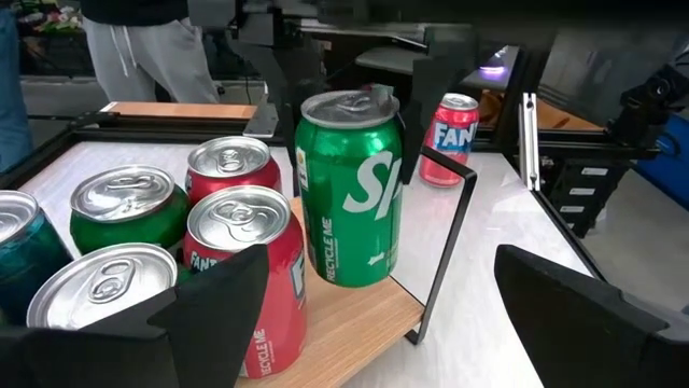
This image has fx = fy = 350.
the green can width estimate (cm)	6
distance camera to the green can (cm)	19
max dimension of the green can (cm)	13
